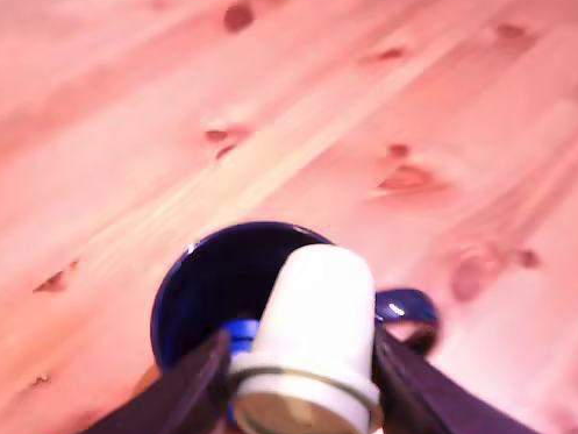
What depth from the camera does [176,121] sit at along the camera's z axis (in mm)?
386

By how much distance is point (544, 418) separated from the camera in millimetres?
271

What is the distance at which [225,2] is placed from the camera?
1.565ft

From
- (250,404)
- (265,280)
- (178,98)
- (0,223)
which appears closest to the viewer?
(250,404)

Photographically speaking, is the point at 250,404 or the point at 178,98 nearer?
the point at 250,404

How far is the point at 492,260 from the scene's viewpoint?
326mm

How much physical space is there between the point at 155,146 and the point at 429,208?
19.3 cm

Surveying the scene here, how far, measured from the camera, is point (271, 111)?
39.7cm

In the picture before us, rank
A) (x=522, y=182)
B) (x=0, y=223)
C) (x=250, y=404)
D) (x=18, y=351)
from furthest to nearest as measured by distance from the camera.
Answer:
(x=522, y=182) > (x=0, y=223) > (x=18, y=351) > (x=250, y=404)

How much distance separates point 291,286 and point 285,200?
235 millimetres

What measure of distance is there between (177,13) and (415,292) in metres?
0.359

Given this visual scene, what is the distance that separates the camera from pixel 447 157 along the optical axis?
37.5 centimetres

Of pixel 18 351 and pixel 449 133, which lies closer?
pixel 18 351

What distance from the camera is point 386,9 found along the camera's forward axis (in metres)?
0.479

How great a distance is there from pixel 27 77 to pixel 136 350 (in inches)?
9.91

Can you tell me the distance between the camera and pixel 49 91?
0.401 meters

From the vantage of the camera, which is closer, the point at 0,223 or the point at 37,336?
the point at 37,336

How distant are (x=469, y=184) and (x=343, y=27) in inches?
7.44

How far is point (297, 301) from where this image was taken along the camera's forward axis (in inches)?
4.30

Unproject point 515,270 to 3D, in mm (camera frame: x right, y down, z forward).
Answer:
(136, 32, 322)

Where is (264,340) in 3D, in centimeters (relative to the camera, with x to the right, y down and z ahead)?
(-0.5, 2.4, 10.4)

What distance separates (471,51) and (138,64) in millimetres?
273

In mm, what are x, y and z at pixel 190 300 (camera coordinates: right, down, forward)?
(-41, 35, 216)
